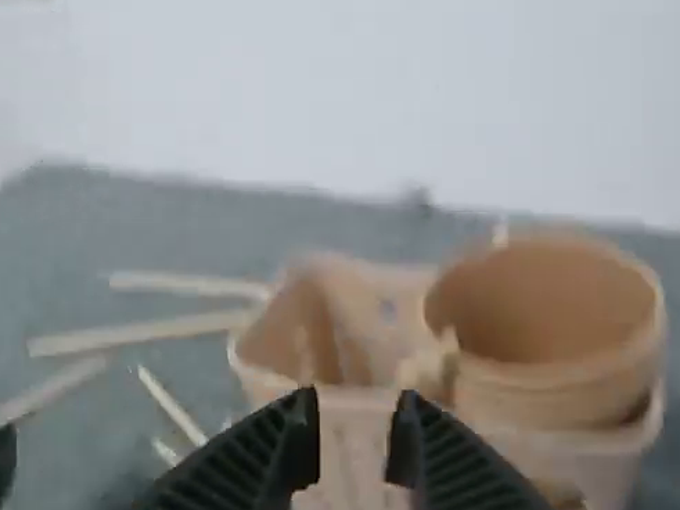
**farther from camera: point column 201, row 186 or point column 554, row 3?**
point column 201, row 186

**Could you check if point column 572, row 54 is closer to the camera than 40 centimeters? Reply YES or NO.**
NO

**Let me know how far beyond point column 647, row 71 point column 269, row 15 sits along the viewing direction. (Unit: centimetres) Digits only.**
9.9

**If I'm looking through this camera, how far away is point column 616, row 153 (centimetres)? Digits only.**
51.2

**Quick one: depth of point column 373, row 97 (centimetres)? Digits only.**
57.1

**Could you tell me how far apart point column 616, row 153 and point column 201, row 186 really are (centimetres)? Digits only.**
41.2

